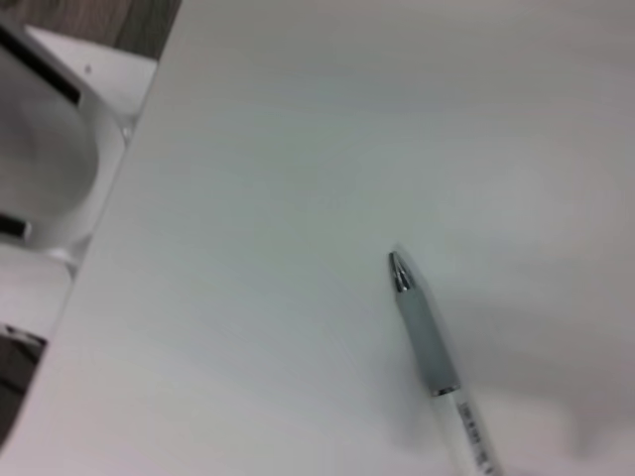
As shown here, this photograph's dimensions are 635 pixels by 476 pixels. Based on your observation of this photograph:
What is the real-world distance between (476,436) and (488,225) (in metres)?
0.080

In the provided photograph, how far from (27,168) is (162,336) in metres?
0.370

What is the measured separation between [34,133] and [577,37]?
45.3cm

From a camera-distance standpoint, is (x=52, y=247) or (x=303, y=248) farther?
(x=52, y=247)

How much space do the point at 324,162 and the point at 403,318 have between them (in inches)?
2.82

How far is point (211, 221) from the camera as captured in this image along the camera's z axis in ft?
0.812

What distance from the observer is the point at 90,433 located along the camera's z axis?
235mm

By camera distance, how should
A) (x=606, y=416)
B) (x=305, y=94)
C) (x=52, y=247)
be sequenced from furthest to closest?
(x=52, y=247) → (x=305, y=94) → (x=606, y=416)

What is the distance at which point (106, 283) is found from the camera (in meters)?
0.246

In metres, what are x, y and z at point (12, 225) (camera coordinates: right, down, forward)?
(-0.294, -0.013, 0.571)

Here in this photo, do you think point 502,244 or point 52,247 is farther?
point 52,247

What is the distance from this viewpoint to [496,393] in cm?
22.6

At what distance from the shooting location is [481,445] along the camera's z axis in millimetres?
219

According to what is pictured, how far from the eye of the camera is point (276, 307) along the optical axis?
238 mm

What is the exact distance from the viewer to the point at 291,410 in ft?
0.757

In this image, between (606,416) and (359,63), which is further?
(359,63)

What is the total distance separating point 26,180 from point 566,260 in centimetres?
47.7

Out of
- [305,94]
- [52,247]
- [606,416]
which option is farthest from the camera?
[52,247]

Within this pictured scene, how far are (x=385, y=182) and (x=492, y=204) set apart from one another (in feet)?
0.142

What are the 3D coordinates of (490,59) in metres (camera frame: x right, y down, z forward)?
(0.069, -0.075, 0.252)

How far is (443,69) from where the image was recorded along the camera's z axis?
252 mm

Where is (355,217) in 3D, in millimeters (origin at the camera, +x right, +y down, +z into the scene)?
(13, -9, 243)

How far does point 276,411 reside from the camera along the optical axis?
23.1 centimetres
